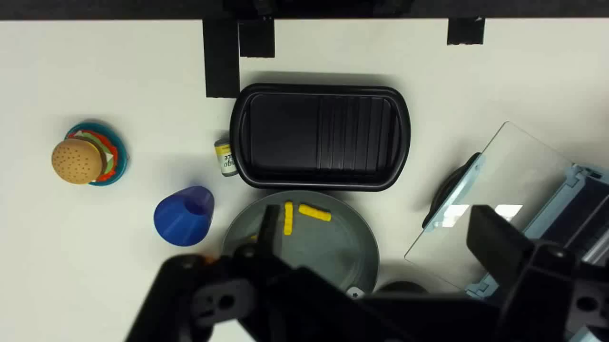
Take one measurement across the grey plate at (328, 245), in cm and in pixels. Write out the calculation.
Actual size ≈ 23.2 cm
Edges: (239, 213), (378, 258)
Apparent size = √((378 - 239)² + (258 - 213)²) = 146 px
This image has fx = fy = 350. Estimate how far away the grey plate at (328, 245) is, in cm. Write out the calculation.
Depth = focal length × actual size / apparent size = 350 × 23.2 / 146 = 55.6 cm
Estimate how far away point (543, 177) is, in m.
0.54
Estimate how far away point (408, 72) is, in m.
0.50
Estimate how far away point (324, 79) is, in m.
0.51
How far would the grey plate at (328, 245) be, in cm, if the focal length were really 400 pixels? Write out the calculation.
Depth = focal length × actual size / apparent size = 400 × 23.2 / 146 = 63.6 cm
